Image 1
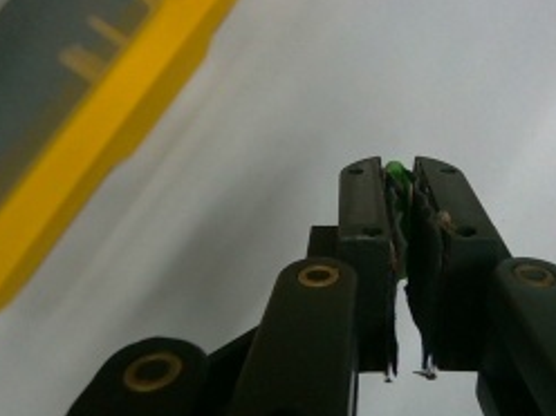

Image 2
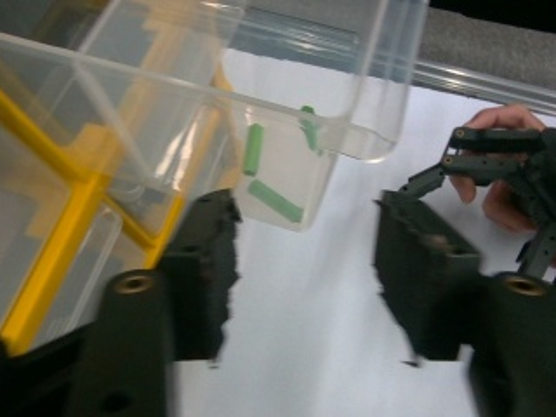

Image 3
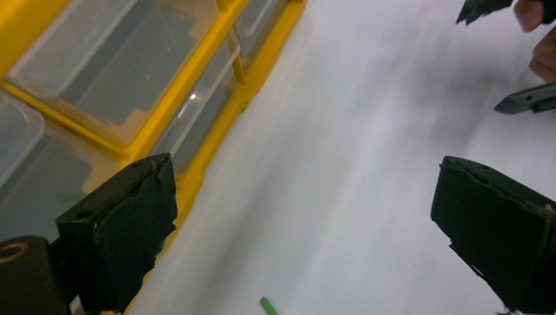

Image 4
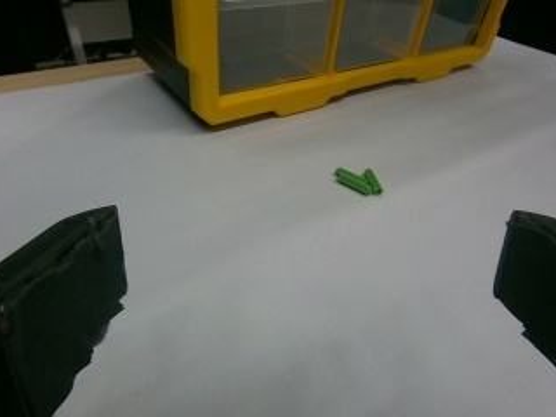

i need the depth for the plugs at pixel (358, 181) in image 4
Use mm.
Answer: 266
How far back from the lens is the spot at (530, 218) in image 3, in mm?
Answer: 61
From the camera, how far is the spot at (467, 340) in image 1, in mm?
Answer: 80
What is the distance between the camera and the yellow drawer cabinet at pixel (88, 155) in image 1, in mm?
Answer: 174
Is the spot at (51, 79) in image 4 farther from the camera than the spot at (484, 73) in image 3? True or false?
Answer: true
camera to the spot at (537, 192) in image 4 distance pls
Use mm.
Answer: 285
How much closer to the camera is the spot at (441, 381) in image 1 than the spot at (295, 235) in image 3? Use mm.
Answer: 94
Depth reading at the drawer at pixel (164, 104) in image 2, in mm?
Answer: 95
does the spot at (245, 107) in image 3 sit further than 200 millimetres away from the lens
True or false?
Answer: true
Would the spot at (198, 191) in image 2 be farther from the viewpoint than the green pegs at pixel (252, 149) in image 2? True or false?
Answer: true
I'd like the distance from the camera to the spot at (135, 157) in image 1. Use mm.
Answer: 197
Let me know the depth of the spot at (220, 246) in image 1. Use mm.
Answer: 191
